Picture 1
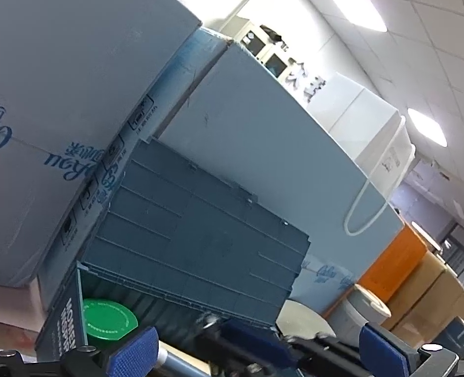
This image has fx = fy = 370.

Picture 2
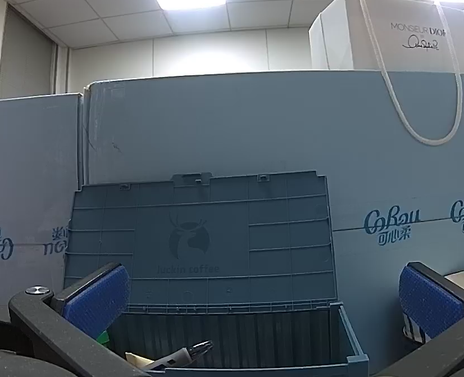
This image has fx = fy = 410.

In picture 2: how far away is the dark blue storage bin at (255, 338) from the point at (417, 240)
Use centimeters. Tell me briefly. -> 17.0 cm or so.
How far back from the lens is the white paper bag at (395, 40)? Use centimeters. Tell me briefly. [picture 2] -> Depth: 37.1 cm.
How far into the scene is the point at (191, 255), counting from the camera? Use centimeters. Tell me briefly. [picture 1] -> Looks like 28.1 cm.
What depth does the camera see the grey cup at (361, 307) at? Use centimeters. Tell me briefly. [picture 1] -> About 53.6 cm.
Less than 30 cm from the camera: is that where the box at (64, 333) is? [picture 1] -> Yep.
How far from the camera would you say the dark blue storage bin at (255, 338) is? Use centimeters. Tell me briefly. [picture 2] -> 27.1 cm, roughly.
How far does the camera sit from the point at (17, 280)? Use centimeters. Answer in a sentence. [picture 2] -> It's 35.3 cm away.
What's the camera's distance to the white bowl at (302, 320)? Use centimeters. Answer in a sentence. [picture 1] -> The white bowl at (302, 320) sits about 45.1 cm away.
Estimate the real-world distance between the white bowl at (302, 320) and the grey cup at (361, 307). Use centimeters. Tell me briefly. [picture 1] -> Best guess: 14.5 cm.
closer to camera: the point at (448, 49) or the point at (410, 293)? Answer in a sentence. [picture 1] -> Pretty sure it's the point at (410, 293).
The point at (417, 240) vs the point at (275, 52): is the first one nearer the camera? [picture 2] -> Yep.
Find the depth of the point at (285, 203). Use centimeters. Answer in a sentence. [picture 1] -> The camera is 36.1 cm from the point at (285, 203).
